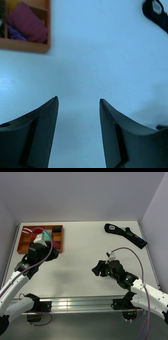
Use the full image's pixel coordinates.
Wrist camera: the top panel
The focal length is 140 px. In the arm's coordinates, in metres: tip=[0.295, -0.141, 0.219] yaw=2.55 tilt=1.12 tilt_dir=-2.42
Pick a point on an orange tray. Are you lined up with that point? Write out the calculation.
Orange tray: pixel (11, 46)
Where the gripper would land if lowered straight down: (41, 105)
Gap right in the image ≈ -0.078 m
Gap up in the image ≈ 0.122 m
Image right, in the arm's axes = (cos(yaw), sin(yaw)) = (cos(2.55), sin(2.55)) = (-0.830, 0.558)
Image up, in the arm's axes = (-sin(yaw), cos(yaw)) = (-0.558, -0.830)
Move = gap right * image right + gap up * image up = -0.078 * (-0.830, 0.558) + 0.122 * (-0.558, -0.830) = (-0.003, -0.145) m
Target = tip + move = (0.295, -0.141) + (-0.003, -0.145) = (0.292, -0.286) m
Length of the move = sqrt((-0.003)^2 + (-0.145)^2) = 0.145 m
Lined up (within 0.02 m)? 0.145 >= 0.02, so no
